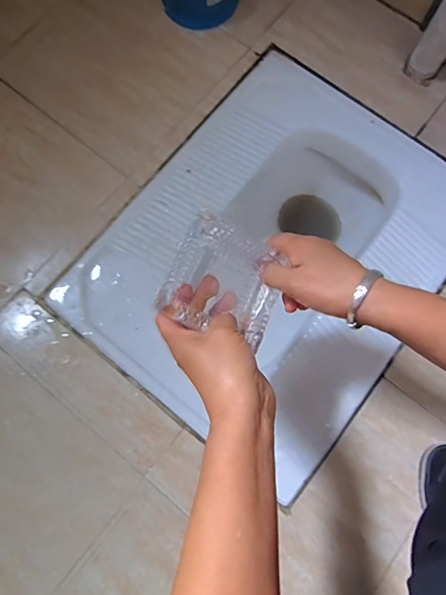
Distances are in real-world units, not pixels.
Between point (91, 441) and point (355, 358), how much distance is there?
1.217 ft

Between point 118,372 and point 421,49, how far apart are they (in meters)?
0.65

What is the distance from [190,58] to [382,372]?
56.8 centimetres

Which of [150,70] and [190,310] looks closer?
[190,310]

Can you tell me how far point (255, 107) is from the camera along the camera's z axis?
2.304 ft

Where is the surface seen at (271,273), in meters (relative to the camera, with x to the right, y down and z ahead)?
(0.043, -0.021, 0.398)

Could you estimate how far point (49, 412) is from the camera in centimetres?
60.3

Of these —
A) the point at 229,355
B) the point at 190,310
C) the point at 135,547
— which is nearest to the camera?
the point at 229,355

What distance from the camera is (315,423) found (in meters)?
0.61

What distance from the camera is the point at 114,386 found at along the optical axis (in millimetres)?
613

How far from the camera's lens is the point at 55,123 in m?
0.69

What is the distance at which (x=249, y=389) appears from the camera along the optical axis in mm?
335

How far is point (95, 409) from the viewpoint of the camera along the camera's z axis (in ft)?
1.98

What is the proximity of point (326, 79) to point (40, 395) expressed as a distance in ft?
2.11

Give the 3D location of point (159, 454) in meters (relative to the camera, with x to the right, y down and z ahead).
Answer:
(-0.084, 0.205, 0.594)

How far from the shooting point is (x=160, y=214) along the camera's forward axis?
2.200ft

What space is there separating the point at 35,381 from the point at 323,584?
0.45 meters

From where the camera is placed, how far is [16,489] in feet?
1.91

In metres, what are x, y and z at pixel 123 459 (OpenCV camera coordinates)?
(-0.130, 0.209, 0.590)

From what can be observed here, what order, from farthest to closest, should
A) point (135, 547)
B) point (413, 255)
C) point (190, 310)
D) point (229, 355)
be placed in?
point (413, 255), point (135, 547), point (190, 310), point (229, 355)

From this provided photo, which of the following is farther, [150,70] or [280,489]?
[150,70]

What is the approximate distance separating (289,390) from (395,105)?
1.546 feet

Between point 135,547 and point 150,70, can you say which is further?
point 150,70
